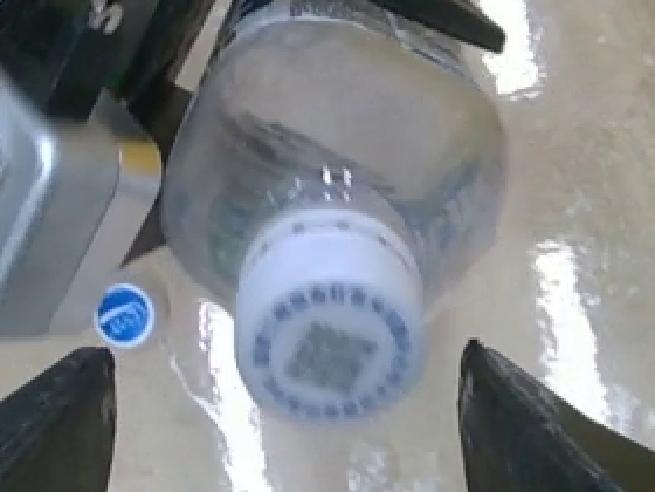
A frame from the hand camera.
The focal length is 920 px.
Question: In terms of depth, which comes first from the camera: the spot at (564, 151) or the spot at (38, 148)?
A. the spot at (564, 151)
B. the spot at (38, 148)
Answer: B

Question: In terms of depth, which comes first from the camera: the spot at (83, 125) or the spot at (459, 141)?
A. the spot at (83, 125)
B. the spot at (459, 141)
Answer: A

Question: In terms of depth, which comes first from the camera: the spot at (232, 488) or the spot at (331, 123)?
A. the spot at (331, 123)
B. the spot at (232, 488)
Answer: A

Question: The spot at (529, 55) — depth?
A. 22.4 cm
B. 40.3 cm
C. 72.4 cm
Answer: B

